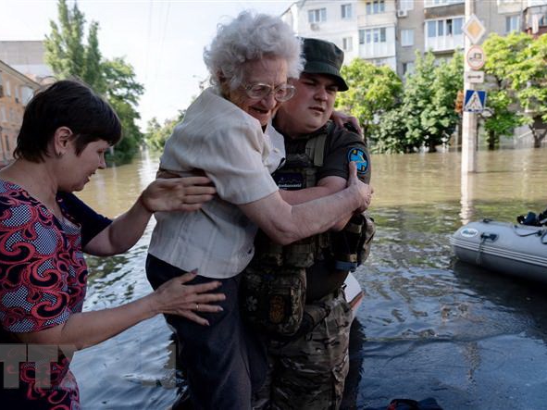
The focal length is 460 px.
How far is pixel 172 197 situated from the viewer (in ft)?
5.74

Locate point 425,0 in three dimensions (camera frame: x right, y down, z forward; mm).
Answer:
(14255, -19213, 43310)

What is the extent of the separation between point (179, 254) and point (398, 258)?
17.7ft

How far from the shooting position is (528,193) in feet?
36.7

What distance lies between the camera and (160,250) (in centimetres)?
182

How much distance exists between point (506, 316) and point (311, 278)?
11.3ft

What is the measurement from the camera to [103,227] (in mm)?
2123

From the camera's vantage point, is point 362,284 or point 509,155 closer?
point 362,284

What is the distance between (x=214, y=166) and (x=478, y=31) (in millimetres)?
14271

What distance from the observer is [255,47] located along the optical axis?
1669 millimetres

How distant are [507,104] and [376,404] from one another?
32758 mm

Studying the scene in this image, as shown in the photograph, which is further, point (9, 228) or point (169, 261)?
point (169, 261)

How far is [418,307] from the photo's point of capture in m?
4.92

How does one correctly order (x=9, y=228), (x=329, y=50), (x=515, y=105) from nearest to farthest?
(x=9, y=228) < (x=329, y=50) < (x=515, y=105)

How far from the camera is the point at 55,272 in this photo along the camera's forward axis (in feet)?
4.70

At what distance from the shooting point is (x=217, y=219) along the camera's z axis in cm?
175

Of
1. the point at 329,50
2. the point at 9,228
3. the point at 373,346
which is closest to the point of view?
the point at 9,228

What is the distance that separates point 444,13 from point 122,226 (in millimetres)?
46850

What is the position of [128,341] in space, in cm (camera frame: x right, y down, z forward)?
(-140, 132, 443)

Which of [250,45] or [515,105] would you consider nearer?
[250,45]

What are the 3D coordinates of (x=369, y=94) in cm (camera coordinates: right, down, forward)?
(724, -829, 3470)

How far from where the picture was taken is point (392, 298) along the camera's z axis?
5229 millimetres

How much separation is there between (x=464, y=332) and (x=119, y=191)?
1435 cm
